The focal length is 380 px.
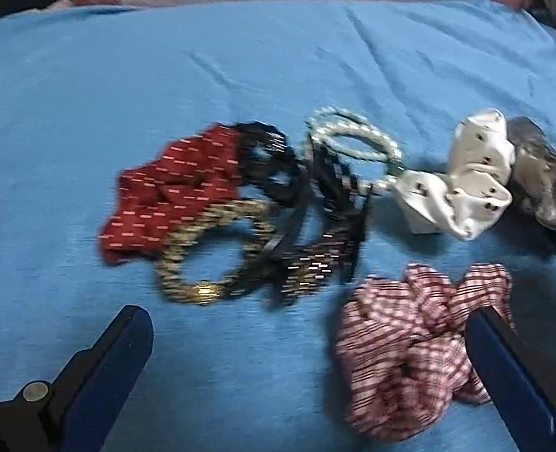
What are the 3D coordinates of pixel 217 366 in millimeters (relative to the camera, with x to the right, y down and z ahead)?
(-28, 64, 164)

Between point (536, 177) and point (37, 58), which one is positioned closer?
point (536, 177)

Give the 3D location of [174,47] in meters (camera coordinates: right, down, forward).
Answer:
(-0.115, -0.188, 0.362)

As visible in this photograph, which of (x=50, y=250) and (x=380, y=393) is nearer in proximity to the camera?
(x=380, y=393)

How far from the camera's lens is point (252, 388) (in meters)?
0.16

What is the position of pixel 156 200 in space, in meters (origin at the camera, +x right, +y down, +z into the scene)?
(-0.066, -0.013, 0.198)

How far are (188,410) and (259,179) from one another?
0.12 metres

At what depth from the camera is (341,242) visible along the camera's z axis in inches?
7.13

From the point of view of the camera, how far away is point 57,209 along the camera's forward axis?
0.22 metres

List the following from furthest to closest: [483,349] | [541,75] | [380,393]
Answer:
[541,75] > [380,393] > [483,349]

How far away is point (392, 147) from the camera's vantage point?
25.3 cm

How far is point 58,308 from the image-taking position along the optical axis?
178 millimetres

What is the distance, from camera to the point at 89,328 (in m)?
0.17

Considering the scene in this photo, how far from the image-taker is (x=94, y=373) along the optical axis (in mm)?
78

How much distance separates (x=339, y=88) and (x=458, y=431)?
27.5cm

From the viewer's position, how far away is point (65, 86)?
1.045 feet

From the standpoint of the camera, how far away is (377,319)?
150 millimetres

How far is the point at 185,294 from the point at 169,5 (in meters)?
0.49

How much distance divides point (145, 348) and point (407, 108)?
27.5 centimetres

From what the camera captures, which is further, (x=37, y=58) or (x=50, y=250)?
(x=37, y=58)

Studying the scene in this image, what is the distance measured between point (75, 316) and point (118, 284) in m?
0.03

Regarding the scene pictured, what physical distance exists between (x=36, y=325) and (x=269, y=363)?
127mm

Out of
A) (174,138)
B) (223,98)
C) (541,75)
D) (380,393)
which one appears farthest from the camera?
(541,75)
